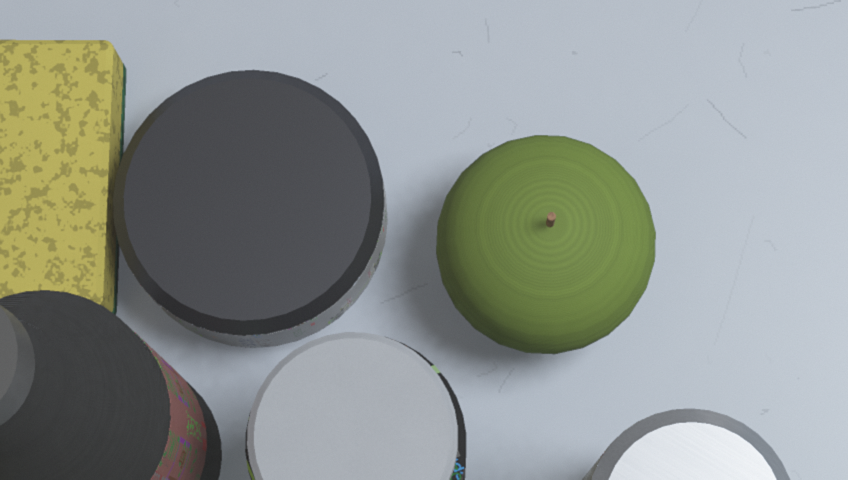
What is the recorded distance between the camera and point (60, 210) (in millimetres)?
618

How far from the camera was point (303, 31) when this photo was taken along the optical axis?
65.9cm

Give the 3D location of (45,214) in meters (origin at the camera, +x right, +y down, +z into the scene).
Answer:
(-0.119, -0.008, 0.618)

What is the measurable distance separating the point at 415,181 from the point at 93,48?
112 millimetres

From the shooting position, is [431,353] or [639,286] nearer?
[639,286]

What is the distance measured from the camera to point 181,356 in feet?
2.092

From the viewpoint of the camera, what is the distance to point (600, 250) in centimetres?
58.2

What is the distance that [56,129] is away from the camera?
24.55 inches

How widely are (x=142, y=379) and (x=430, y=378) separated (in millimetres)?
79

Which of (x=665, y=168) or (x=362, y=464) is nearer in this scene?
(x=362, y=464)

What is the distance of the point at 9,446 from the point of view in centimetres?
44.3

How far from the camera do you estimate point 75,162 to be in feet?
2.039

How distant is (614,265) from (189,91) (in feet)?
0.477

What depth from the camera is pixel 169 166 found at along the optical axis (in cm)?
61.4

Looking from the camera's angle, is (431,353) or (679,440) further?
(431,353)

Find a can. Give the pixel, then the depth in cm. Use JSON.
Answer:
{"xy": [251, 208], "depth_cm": 61.1}

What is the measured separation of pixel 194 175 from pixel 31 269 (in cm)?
5.9

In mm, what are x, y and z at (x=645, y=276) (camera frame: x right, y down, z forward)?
(67, 11, 598)
